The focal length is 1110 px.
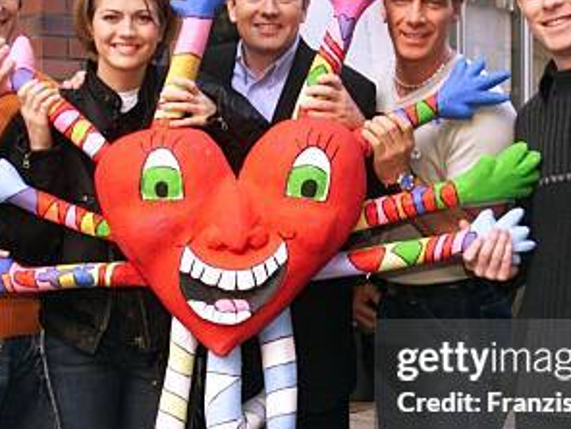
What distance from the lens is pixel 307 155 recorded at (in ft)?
7.72

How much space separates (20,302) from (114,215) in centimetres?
52

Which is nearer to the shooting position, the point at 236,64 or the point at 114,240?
the point at 114,240

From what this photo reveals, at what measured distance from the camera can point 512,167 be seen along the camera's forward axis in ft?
8.11

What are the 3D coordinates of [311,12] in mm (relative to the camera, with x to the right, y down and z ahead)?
(140, -1090, 6056)

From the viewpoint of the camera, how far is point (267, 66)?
2.88 meters

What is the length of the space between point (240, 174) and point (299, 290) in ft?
0.93

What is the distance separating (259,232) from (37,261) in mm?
639

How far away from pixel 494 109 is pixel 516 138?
0.10 m

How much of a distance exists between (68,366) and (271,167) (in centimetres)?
74

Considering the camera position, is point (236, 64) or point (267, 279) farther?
point (236, 64)

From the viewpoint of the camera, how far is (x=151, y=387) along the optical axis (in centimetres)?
270

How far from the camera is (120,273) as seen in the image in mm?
2464

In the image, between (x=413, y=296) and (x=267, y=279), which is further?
(x=413, y=296)

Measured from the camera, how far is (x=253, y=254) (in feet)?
7.59

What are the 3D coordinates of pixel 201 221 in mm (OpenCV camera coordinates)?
(-177, 14, 2344)

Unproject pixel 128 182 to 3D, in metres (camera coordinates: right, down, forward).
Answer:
(-0.33, -0.07, 2.37)

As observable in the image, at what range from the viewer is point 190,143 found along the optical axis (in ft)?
7.77

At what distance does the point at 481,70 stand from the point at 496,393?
855 millimetres

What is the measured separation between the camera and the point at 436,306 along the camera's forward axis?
280 centimetres

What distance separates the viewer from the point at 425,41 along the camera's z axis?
2777 millimetres
